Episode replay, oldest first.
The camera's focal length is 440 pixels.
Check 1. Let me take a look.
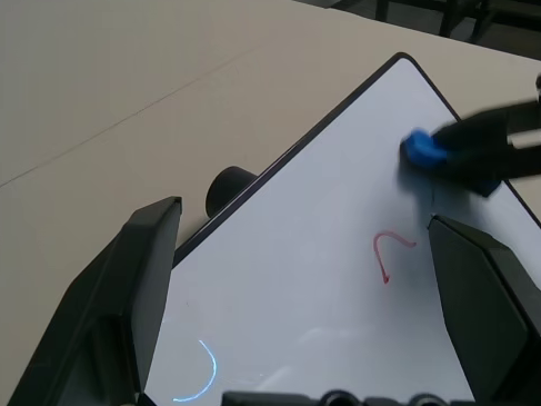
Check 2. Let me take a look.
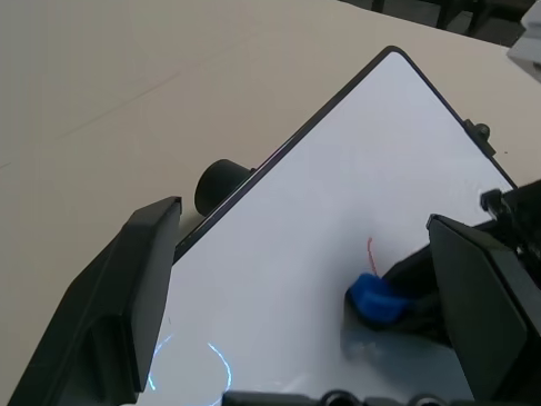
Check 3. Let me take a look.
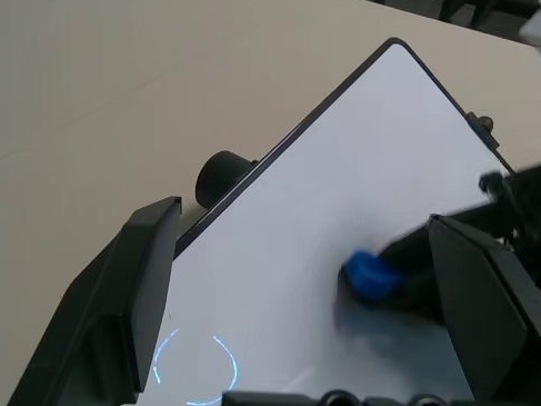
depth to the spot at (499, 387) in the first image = 0.086 metres.
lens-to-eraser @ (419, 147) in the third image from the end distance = 0.266 metres.
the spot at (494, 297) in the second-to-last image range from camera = 0.090 metres.
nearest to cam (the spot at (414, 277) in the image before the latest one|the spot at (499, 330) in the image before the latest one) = The spot at (499, 330) in the image before the latest one.
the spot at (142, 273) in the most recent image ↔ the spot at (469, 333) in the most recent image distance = 0.073 metres.
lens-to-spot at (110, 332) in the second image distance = 0.079 metres.
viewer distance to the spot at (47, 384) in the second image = 0.065 metres.
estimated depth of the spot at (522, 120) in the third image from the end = 0.266 metres.
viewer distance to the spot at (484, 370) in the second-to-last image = 0.091 metres.
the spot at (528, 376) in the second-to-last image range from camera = 0.082 metres.
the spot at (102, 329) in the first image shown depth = 0.073 metres.
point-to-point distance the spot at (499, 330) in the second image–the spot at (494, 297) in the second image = 0.007 metres.
